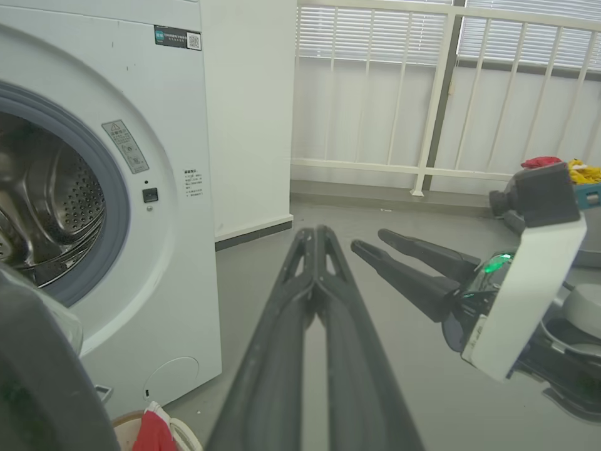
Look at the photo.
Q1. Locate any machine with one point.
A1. x=174, y=263

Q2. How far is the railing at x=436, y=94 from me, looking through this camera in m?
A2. 1.69 m.

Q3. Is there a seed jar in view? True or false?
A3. False.

